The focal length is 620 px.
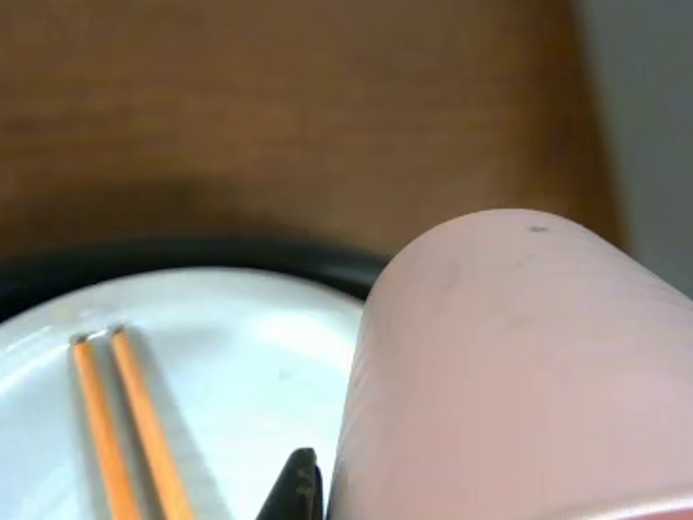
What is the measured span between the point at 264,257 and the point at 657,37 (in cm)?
17.4

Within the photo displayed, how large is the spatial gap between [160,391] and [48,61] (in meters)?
0.101

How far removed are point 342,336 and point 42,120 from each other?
107 millimetres

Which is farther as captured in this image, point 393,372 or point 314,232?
point 314,232

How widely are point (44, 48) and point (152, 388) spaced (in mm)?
103

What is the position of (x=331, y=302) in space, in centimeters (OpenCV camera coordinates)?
(-0.4, 1.2, 17.7)

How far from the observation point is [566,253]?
0.106 meters

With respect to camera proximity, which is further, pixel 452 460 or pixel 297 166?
pixel 297 166

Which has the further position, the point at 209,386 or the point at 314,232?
the point at 314,232

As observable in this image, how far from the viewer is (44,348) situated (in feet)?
0.506

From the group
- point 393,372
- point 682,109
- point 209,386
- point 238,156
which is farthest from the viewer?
point 682,109

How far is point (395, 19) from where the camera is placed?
0.232m

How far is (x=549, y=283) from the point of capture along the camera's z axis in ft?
0.301

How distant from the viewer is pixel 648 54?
237 millimetres

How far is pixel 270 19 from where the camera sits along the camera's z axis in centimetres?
21.0

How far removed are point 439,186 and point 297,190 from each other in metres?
0.056

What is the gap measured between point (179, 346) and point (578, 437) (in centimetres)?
13.6

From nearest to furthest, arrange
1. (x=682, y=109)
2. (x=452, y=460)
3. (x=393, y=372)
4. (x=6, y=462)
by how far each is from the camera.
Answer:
(x=452, y=460) < (x=393, y=372) < (x=6, y=462) < (x=682, y=109)

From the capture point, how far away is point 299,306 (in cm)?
17.7

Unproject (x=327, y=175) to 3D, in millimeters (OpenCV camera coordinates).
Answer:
(-7, -29, 210)

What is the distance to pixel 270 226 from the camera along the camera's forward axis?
198mm

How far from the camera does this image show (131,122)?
0.185 metres

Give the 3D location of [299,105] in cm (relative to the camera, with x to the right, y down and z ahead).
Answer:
(-1.6, -5.2, 20.9)
